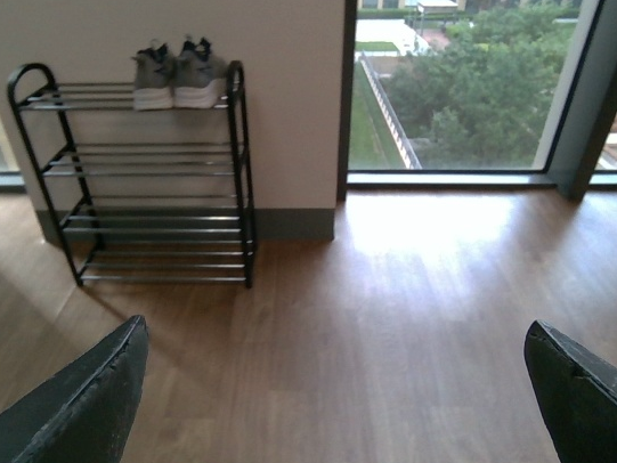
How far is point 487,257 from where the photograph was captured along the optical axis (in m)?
1.357

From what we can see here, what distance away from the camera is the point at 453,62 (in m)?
1.446

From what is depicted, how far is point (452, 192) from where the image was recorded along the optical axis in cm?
166.6

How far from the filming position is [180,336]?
107.0cm

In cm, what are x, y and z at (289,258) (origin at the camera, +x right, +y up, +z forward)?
(-5.8, -7.9, 134.3)

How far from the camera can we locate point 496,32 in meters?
1.401

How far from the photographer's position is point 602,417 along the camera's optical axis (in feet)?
0.254

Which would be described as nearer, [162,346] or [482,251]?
[162,346]

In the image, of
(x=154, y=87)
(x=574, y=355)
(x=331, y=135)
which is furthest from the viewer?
(x=331, y=135)

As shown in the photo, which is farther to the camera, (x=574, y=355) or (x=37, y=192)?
(x=37, y=192)

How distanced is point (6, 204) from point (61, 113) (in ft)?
2.221

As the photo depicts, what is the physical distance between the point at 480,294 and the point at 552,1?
2.970 feet

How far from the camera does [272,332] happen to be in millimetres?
1088

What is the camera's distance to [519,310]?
1.162 m

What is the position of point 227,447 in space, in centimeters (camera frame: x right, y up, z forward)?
(-15.1, -40.3, 84.1)

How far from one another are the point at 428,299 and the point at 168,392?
677mm

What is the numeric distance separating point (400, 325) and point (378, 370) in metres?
0.155

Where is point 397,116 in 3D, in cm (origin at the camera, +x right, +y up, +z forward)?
(29.8, 38.5, 153.0)

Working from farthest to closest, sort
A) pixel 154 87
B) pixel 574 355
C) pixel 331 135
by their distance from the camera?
pixel 331 135 > pixel 154 87 > pixel 574 355

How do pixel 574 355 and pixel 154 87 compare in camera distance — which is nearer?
pixel 574 355

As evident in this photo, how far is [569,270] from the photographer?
1.299 meters

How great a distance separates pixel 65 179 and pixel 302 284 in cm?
71.9

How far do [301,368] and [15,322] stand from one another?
28.41 inches
